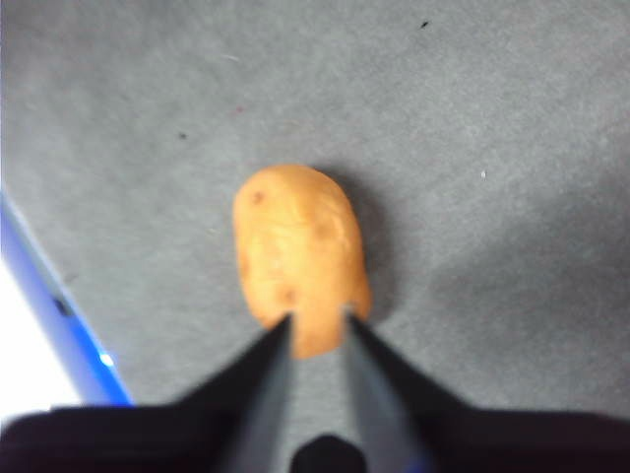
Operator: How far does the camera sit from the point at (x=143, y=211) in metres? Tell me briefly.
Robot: 0.254 m, roughly.
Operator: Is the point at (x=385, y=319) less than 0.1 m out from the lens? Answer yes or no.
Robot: no
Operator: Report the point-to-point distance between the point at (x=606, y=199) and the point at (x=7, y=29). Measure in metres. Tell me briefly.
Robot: My estimate is 0.354 m.
